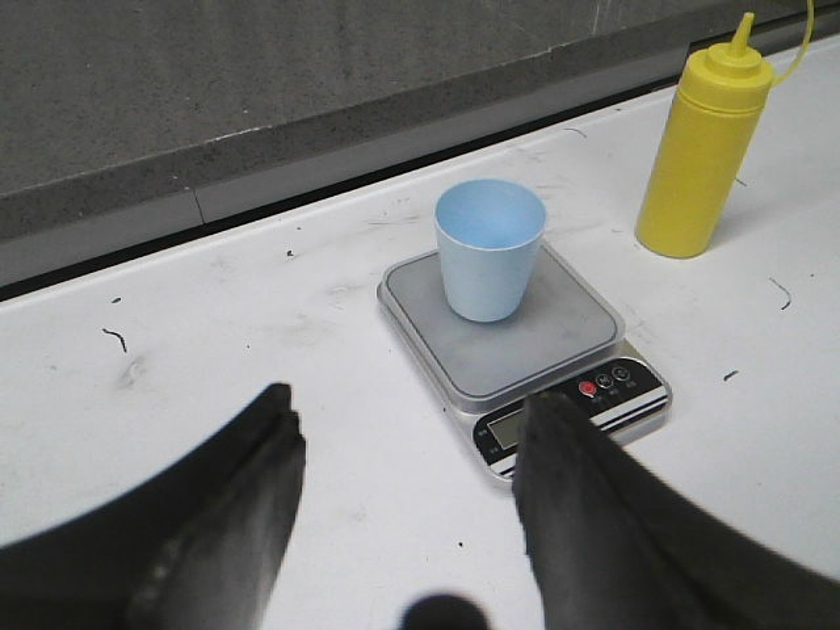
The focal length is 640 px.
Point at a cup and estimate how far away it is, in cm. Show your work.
Location: (488, 219)
Endpoints: (490, 179), (490, 320)
Size in pixels = 320 − 179 = 141 px
Actual size ≈ 9.9 cm
Distance = focal length × actual size / size in pixels = 640 × 9.9 / 141 = 44.9 cm
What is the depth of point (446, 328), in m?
0.460
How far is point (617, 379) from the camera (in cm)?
44.6
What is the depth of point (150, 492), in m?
0.079
